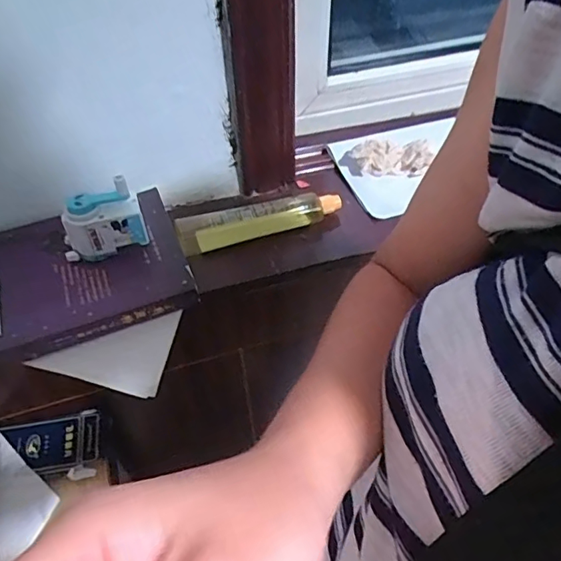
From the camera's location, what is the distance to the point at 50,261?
57.6cm

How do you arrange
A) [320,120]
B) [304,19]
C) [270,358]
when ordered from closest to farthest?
[304,19] < [270,358] < [320,120]

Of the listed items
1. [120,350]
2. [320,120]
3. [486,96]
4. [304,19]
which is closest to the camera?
[486,96]

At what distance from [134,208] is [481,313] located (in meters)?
0.41

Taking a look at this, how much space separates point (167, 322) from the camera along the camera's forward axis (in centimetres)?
54.6

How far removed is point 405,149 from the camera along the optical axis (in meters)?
0.71

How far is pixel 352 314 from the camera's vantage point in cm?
33.0

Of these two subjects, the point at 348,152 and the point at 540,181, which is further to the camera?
the point at 348,152

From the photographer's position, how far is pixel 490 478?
0.19 metres

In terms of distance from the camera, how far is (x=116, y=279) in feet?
1.78

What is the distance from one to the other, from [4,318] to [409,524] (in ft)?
1.45

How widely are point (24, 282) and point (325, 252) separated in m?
0.34

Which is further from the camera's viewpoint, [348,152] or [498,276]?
[348,152]

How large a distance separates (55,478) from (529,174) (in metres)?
0.61

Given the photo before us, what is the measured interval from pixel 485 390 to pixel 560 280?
52 mm

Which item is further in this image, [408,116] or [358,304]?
[408,116]

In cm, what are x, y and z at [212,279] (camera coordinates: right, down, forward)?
(-7.4, -0.1, 56.2)

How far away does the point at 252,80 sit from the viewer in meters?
0.56

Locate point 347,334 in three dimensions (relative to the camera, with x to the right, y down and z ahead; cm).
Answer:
(4.1, 3.3, 31.3)

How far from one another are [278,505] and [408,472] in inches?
3.59

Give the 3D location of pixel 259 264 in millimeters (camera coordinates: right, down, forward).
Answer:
(-24, -19, 590)

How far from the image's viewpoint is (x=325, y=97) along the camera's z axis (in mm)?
745

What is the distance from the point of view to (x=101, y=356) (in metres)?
0.53
